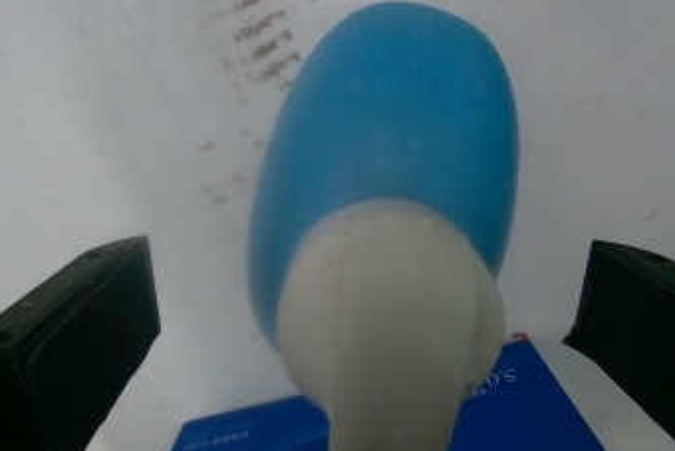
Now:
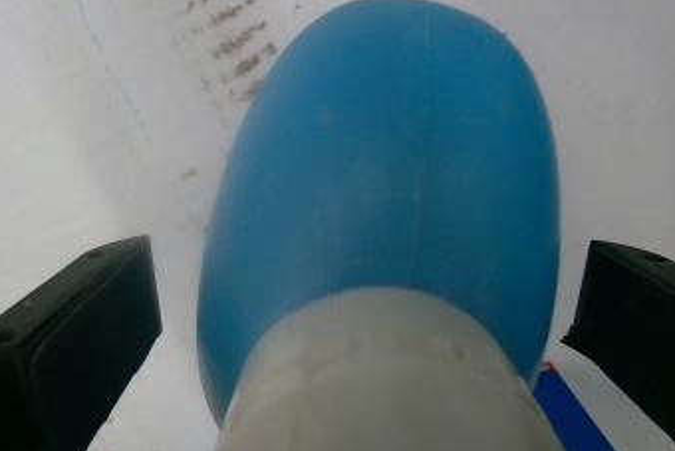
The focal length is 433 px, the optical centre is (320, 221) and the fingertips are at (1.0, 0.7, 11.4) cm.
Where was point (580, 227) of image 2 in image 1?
[557, 211]
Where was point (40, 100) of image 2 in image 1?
[73, 72]
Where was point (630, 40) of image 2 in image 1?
[608, 44]
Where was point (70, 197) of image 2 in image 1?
[97, 165]
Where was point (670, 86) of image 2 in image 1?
[641, 86]
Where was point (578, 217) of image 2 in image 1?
[556, 202]
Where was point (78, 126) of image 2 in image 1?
[107, 97]
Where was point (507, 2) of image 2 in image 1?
[500, 6]
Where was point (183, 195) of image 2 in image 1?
[200, 167]
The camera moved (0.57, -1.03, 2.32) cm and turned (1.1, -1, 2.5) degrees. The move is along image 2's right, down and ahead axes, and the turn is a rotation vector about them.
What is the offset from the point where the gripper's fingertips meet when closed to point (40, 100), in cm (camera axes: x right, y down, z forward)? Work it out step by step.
In image 1: (73, 72)
Lens distortion: small
Corrected for the turn = (73, 72) rotated by (-1.1, 1, -2.5) degrees = (78, 93)
Disparity in x = 78 − 40 = 38 px
Pixels from centre = 78 − 320 = -242 px
Depth = (focal length × move right − pixels from centre × move ahead) ÷ disparity = (433 × 0.57 − (-242) × 2.32) ÷ 38 = (246.81 − (-561.44)) ÷ 38 = 808.25 ÷ 38 = 21.3 cm
Right of the camera = (x − centre x) × depth ÷ focal length = (40 − 320) × 21.3 ÷ 433 = -13.8 cm
Down from the camera = (y − centre y) × depth ÷ focal length = (100 − 221) × 21.3 ÷ 433 = -6.0 cm
From the fingertips = (right, down, depth) − fingertips = (-13.8, -6.0, 21.3) − (1.0, 0.7, 11.4) = (-14.8, -6.7, 9.9) cm
Between the fingers? no
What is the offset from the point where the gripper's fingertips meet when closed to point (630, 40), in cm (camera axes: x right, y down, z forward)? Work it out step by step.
In image 1: (608, 44)
Lens distortion: small
Corrected for the turn = (608, 44) rotated by (-1.1, 1, -2.5) degrees = (609, 39)
Disparity in x = 609 − 630 = -21 px
Pixels from centre = 609 − 320 = 289 px
Depth = (focal length × move right − pixels from centre × move ahead) ÷ disparity = (433 × 0.57 − 289 × 2.32) ÷ (-21) = (246.81 − 670.48) ÷ (-21) = -423.67 ÷ (-21) = 20.2 cm
Right of the camera ≈ 14.7 cm
Down from the camera ≈ -8.5 cm
From the fingertips = (right, down, depth) − fingertips = (14.7, -8.5, 20.2) − (1.0, 0.7, 11.4) = (13.7, -9.2, 8.8) cm
Between the fingers? no
